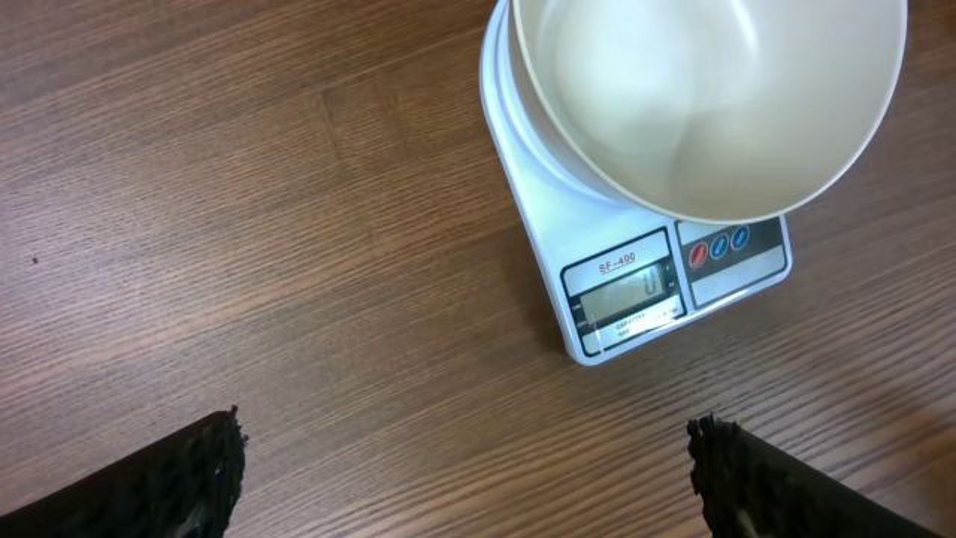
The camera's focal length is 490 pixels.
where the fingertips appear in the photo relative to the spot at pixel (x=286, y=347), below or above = below
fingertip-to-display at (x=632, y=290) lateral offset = right: 9cm
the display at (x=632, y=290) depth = 27cm
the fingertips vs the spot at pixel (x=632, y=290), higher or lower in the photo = lower
